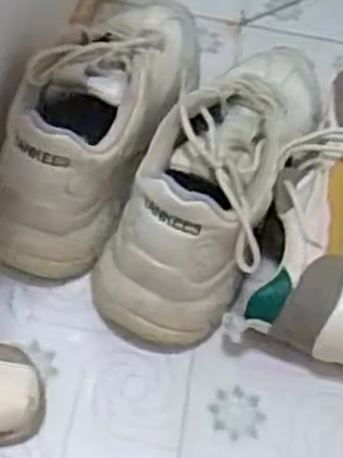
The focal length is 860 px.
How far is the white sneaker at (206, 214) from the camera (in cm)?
65.8
